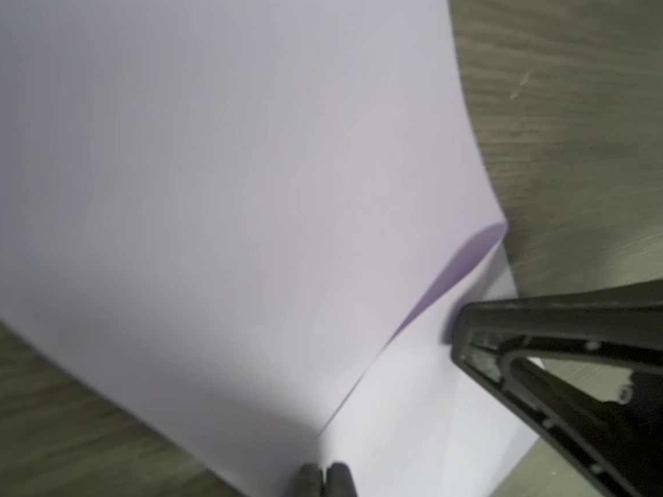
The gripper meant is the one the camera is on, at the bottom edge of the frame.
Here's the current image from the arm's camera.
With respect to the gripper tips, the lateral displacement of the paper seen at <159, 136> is 2.5 cm left.
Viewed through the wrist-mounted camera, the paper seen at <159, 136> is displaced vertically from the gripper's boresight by 7.8 cm up.
